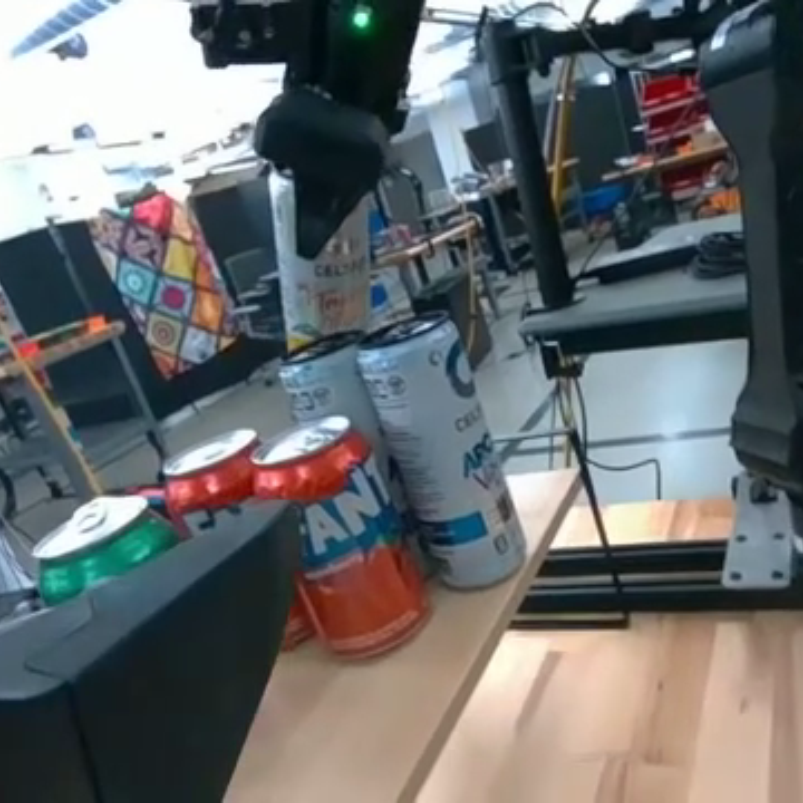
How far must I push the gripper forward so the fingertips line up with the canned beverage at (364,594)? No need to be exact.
~22 cm.
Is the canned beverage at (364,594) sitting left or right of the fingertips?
Left.
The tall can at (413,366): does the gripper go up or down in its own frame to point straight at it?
Down.
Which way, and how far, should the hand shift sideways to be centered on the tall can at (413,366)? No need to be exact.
5 cm left.
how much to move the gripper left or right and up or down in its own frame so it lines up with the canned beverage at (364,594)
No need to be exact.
8 cm left, then 16 cm down.
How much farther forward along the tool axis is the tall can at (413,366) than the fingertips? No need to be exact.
~27 cm.
